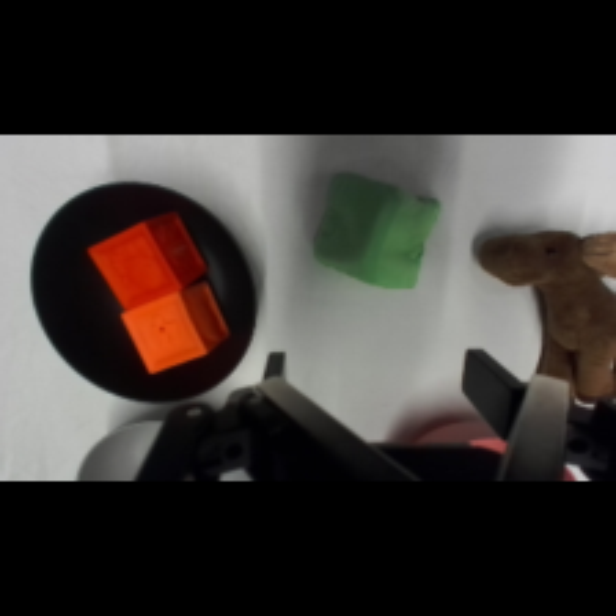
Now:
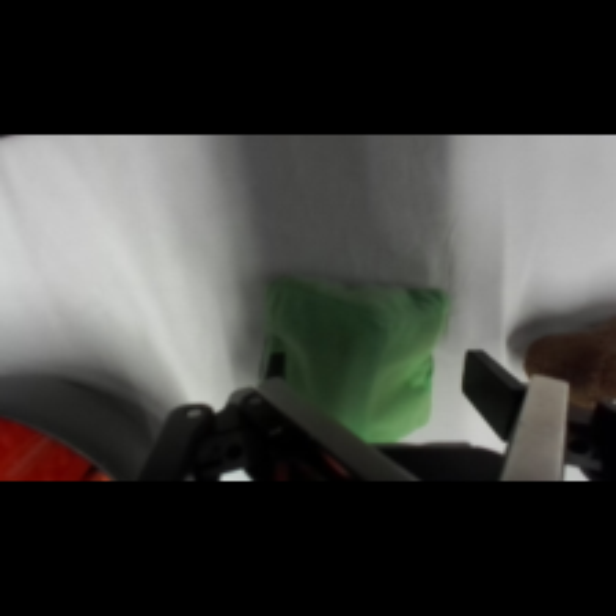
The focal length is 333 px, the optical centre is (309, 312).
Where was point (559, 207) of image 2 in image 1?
[517, 160]
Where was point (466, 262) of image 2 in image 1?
[454, 186]
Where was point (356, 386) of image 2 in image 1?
[378, 231]
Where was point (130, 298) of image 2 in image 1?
[245, 172]
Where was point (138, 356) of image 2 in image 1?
[241, 211]
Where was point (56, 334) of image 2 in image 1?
[194, 187]
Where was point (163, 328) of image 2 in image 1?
[261, 196]
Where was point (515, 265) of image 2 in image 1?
[484, 193]
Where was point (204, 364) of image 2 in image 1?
[281, 225]
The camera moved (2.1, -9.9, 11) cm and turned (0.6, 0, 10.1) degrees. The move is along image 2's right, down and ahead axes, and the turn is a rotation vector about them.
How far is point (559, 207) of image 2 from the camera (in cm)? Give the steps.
Same point in image 1: (517, 160)
Lens distortion: small
With the camera's turn undone = (517, 160) rotated by (-0.6, 0, -10.1) degrees = (486, 130)
Parallax in y = 130 - 207 = -77 px
Pixels from centre = 130 - 312 = -182 px
Depth = (focal length × move down - pixels from centre × move ahead) / parallax = (333 × (-9.9) - (-182) × 11) / (-77) = (-3296.7 - (-2002)) / (-77) = -1294.7 / (-77) = 16.8 cm
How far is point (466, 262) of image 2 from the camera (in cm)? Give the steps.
Same point in image 1: (454, 186)
Lens distortion: small
With the camera's turn undone = (454, 186) rotated by (-0.6, 0, -10.1) degrees = (429, 167)
Parallax in y = 167 - 262 = -95 px
Pixels from centre = 167 - 312 = -145 px
Depth = (focal length × move down - pixels from centre × move ahead) / parallax = (333 × (-9.9) - (-145) × 11) / (-95) = (-3296.7 - (-1595)) / (-95) = -1701.7 / (-95) = 17.9 cm
